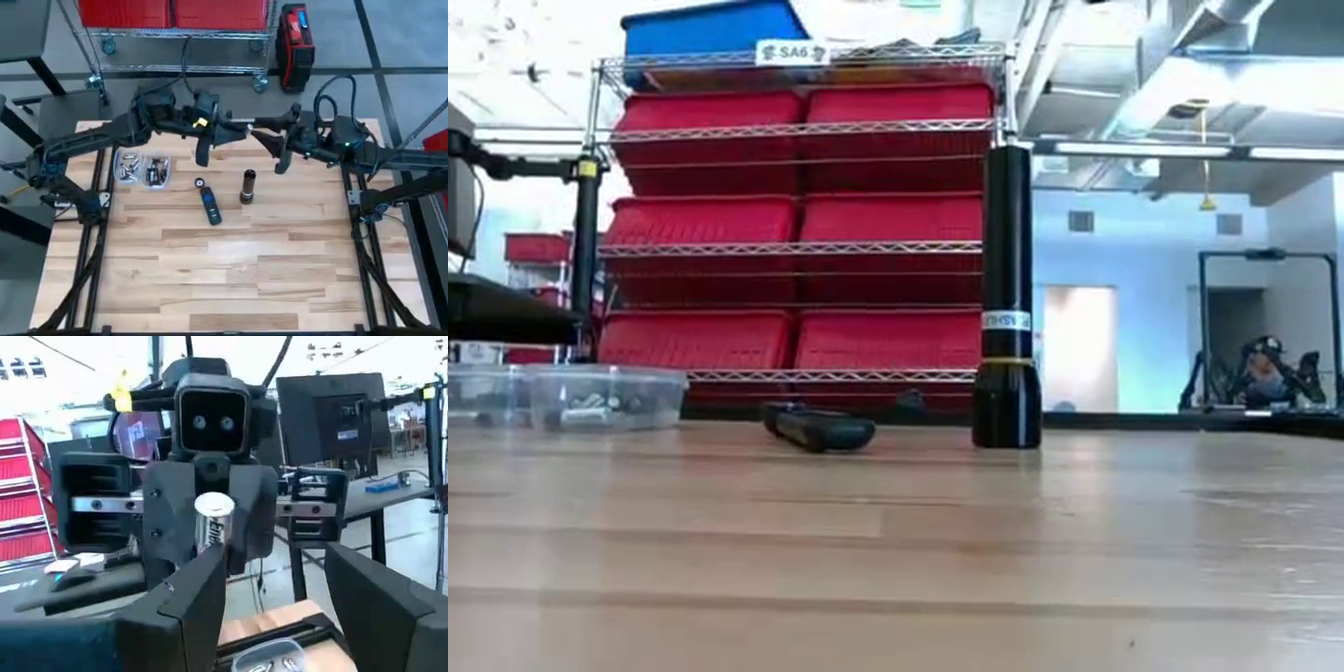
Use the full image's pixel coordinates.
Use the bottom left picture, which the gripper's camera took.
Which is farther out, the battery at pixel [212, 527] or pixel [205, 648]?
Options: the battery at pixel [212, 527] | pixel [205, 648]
the battery at pixel [212, 527]
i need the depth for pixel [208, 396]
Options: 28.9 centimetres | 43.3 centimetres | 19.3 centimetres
19.3 centimetres
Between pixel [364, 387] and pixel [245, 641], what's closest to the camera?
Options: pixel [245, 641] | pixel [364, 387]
pixel [245, 641]
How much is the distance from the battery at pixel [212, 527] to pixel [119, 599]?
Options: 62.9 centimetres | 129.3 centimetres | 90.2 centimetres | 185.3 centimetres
90.2 centimetres
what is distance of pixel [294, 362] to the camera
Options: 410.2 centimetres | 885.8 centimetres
410.2 centimetres
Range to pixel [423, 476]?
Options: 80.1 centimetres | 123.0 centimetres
123.0 centimetres
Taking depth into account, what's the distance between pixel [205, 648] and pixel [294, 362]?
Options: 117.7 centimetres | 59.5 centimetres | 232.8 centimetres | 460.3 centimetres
460.3 centimetres
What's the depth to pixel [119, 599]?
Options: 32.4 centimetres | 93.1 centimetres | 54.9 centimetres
93.1 centimetres
